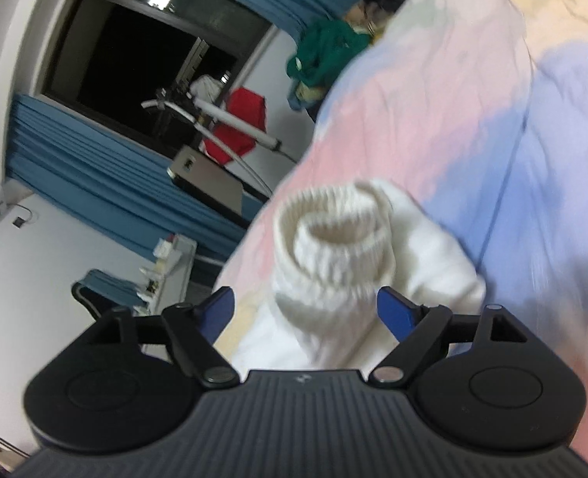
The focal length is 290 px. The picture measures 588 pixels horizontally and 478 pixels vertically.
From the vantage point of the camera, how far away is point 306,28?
1.225 m

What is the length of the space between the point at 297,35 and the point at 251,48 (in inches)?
11.98

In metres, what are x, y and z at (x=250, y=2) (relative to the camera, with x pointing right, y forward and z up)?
(-0.255, 1.171, 1.273)

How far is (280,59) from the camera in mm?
1491

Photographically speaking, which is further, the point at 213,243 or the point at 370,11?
the point at 213,243

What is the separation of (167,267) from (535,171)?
5.995 feet

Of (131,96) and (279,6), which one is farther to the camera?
(131,96)

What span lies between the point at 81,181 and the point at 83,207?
9.22 inches

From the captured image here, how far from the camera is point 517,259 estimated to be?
0.175 metres

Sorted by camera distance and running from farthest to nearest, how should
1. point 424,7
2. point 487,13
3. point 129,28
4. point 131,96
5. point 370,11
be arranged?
point 131,96 > point 129,28 > point 370,11 > point 424,7 > point 487,13

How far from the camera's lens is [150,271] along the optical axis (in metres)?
1.858

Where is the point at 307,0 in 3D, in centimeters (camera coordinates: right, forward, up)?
(6.0, 121.9, 132.4)

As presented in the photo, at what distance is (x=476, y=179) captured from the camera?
237 millimetres

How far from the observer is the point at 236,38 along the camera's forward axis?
1.480 m

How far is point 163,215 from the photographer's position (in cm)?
195.1

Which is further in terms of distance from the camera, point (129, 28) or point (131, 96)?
point (131, 96)

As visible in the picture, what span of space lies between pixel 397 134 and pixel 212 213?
1.746 m

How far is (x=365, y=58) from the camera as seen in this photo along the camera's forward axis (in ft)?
1.606

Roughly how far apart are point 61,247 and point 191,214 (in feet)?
3.519

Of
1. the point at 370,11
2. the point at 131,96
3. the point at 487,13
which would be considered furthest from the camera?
the point at 131,96

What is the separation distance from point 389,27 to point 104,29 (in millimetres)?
2036

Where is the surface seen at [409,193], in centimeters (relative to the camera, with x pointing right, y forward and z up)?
(13.5, 31.8, 5.2)

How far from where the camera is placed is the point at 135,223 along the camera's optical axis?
1971 millimetres
